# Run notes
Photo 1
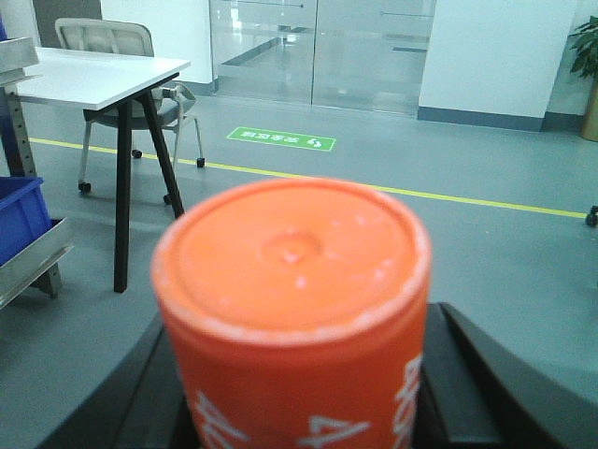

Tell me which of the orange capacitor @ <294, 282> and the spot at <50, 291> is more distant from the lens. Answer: The more distant is the spot at <50, 291>.
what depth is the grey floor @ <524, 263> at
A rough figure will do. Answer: 2.1 metres or so.
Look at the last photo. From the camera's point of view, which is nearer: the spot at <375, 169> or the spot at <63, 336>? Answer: Going with the spot at <63, 336>.
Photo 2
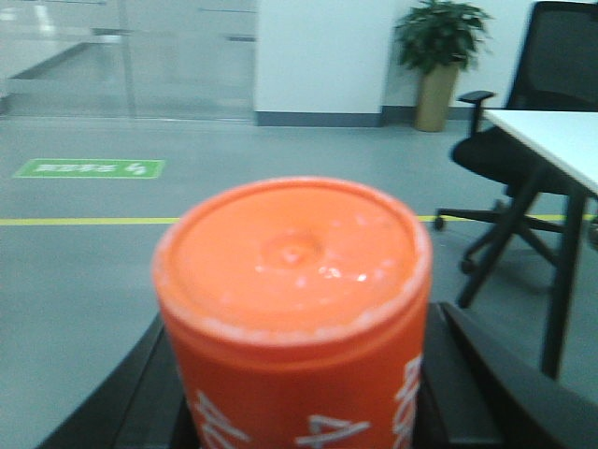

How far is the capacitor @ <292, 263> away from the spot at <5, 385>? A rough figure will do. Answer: They're about 1.6 metres apart.
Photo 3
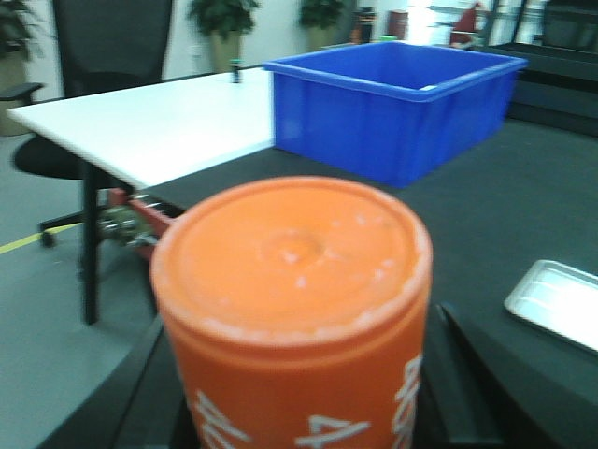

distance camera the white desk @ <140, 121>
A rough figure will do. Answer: Looks like 1.2 metres.
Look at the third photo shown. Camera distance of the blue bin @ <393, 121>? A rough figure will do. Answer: I'd say 0.8 metres.
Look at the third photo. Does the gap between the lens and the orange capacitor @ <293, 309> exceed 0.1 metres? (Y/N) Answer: N
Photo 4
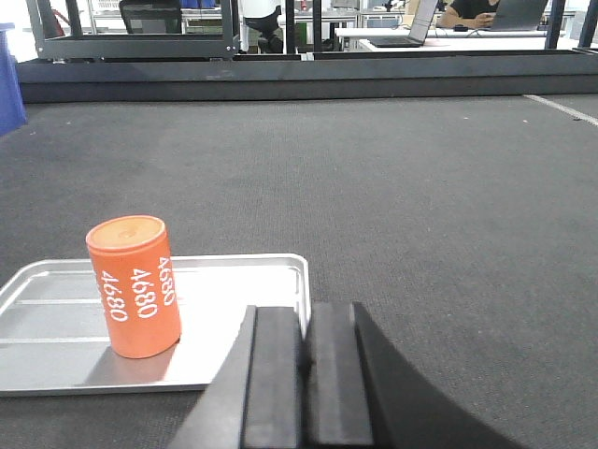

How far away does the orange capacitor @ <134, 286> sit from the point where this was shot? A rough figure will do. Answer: Looks like 0.3 metres.
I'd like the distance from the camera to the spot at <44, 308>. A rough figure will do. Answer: Around 0.3 metres.
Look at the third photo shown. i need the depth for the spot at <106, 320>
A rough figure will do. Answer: The depth is 1.6 metres.
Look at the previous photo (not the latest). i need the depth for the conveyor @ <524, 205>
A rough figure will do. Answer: Roughly 0.8 metres from the viewpoint.
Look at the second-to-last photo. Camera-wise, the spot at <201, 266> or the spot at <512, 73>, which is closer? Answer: The spot at <201, 266> is closest.
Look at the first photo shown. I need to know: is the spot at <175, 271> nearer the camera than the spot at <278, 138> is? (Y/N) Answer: Y
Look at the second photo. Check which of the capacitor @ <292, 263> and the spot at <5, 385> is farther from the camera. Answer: The spot at <5, 385> is deeper.
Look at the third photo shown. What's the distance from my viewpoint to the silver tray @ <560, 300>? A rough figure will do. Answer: It's about 0.6 metres away.
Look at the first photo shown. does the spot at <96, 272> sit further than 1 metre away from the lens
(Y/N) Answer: Y
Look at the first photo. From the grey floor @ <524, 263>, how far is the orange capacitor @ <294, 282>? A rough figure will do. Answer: Close to 2.3 metres.
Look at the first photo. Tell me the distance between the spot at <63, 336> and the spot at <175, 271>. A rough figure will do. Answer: The distance is about 1.7 metres.
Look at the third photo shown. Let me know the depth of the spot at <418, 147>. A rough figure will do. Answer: Approximately 0.8 metres.
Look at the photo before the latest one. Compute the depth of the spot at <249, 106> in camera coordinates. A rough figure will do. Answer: Looks like 1.4 metres.
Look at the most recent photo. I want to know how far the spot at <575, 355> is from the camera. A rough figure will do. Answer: It's about 0.3 metres away.
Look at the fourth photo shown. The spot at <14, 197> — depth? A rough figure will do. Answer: The depth is 0.5 metres.
